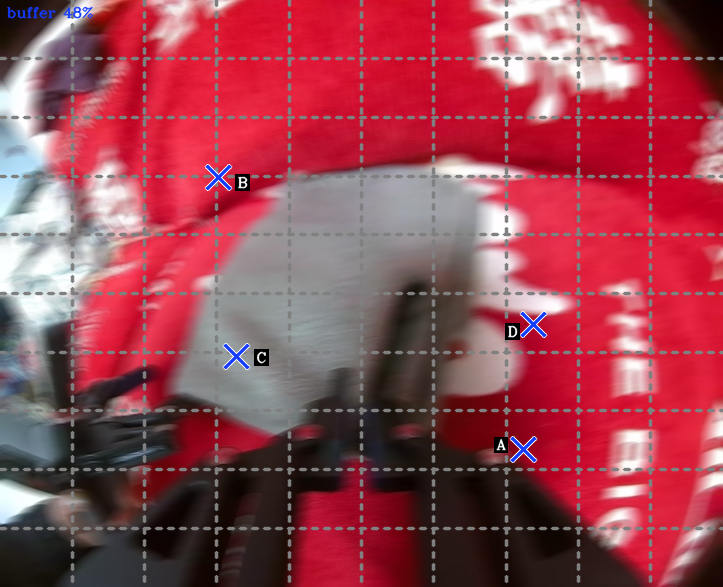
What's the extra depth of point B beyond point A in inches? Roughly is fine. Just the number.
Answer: 8
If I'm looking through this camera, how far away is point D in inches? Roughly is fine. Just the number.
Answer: 6
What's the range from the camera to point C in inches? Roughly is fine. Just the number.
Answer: 7
